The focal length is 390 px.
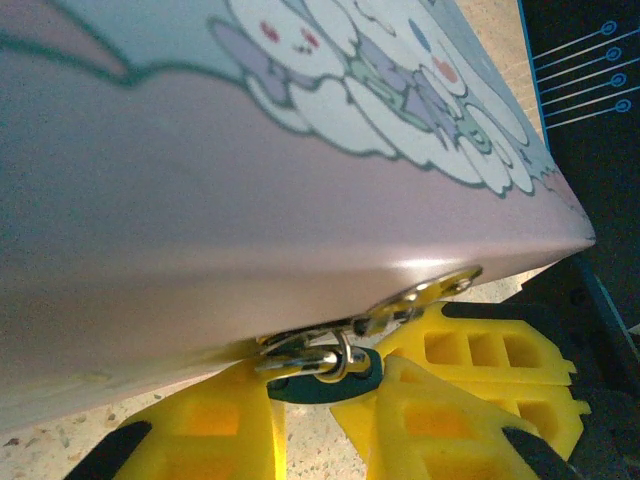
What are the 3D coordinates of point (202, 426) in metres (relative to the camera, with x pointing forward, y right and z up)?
(0.064, -0.020, -0.031)

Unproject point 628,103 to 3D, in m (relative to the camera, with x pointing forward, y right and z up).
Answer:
(0.537, 0.430, 0.189)

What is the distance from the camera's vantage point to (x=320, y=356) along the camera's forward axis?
6.9cm

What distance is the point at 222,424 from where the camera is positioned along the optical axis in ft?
0.219

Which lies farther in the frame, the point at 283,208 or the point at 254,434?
the point at 254,434

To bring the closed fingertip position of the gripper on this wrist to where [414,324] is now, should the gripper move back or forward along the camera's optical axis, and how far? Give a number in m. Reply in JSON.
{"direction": "forward", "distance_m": 0.023}

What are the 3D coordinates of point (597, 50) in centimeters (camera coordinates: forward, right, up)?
(55.1, 39.7, 27.0)

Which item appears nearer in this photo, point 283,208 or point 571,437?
point 283,208

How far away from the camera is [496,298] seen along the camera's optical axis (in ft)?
1.171

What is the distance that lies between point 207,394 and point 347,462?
0.139 meters

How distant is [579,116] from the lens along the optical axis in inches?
22.68

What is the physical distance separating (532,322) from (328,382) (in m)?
0.078

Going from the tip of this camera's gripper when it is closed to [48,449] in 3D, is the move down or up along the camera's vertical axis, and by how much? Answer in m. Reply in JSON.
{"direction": "down", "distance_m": 0.022}

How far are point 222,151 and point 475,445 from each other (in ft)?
0.179

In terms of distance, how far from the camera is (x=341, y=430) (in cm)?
18.2

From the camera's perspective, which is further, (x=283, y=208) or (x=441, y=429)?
(x=441, y=429)

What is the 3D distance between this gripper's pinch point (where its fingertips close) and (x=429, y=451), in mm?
39

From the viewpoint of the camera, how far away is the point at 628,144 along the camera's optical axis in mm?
543

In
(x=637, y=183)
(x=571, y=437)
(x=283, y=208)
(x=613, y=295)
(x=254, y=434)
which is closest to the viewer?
(x=283, y=208)

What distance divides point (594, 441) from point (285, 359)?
88mm

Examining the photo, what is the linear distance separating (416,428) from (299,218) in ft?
0.173

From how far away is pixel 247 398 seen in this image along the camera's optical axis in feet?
0.232

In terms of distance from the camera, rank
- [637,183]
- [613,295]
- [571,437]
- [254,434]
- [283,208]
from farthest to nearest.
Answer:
[613,295], [637,183], [571,437], [254,434], [283,208]

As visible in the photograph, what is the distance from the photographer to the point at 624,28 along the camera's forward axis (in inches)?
20.86

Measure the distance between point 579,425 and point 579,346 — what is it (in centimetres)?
2.9

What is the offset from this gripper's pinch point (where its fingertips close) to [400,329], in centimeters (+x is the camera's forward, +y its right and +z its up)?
(2.2, 2.3, 0.8)

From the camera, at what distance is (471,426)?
2.44 inches
